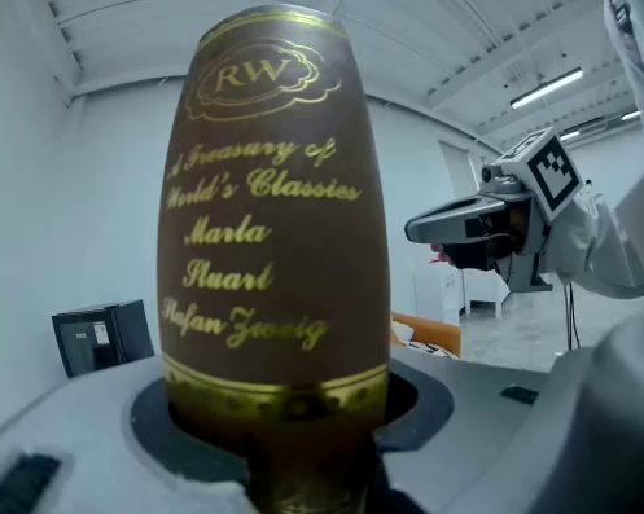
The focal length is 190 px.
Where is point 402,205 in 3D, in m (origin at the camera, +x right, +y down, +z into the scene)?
(0.773, -0.483, 1.793)

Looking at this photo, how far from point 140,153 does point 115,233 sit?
57.5 centimetres

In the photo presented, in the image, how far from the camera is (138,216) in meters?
0.878

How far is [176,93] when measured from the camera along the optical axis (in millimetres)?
963

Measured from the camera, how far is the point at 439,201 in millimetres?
2122

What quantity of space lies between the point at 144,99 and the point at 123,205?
903mm

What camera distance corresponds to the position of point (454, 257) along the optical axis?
0.735ft

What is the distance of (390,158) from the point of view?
5.858 feet

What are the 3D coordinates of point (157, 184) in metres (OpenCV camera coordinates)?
(-1.040, -0.461, 0.935)

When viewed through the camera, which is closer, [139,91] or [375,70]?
[139,91]

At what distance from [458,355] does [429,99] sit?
2.825m

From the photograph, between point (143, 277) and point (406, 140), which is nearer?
point (143, 277)

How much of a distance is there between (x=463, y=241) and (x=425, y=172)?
2340 millimetres

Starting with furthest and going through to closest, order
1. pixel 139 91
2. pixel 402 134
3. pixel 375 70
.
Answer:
1. pixel 402 134
2. pixel 375 70
3. pixel 139 91

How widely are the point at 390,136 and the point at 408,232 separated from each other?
84.14 inches

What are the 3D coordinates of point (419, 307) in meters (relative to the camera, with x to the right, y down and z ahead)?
(0.902, 0.469, 1.739)

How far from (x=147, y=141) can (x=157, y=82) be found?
0.628m

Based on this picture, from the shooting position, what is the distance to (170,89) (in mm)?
936

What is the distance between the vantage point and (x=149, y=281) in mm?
907

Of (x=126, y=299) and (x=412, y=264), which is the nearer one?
(x=126, y=299)

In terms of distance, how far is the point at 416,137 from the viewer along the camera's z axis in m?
2.043

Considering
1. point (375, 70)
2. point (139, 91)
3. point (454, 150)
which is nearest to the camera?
point (139, 91)

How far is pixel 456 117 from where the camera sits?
231.4cm
